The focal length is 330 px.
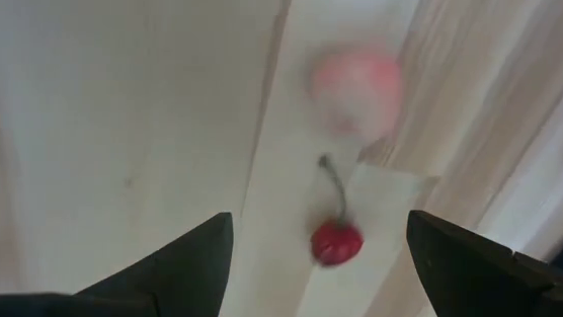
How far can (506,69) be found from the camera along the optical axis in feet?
0.425

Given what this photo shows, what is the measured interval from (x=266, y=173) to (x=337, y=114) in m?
0.047

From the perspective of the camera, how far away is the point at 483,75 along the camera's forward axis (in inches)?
5.12

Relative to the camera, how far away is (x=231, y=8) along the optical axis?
0.111m

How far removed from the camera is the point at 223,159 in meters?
0.138

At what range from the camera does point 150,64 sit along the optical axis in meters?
0.117

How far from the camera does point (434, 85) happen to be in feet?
0.427

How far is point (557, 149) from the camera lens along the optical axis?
5.94 inches

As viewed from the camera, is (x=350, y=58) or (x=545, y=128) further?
(x=545, y=128)

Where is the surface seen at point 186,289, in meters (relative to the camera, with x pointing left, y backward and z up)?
(0.020, -0.070, -0.028)

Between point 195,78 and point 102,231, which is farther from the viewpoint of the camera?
point 102,231

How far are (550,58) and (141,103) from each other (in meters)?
0.161

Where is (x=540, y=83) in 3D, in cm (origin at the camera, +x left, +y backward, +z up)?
(-10.8, -13.4, 3.1)

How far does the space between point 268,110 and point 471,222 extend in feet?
0.404

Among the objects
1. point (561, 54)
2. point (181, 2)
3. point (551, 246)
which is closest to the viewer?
point (181, 2)

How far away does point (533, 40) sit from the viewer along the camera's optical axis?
0.410ft

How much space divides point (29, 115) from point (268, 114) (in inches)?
3.45

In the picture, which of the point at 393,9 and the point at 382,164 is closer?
the point at 393,9

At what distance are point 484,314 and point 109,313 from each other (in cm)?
7.3

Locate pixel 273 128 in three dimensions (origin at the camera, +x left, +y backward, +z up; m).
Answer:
(0.003, -0.133, 0.012)

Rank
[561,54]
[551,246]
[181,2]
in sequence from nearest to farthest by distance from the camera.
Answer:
1. [181,2]
2. [561,54]
3. [551,246]

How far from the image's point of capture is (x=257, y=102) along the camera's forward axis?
127mm

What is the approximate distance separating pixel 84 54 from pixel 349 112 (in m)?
0.092
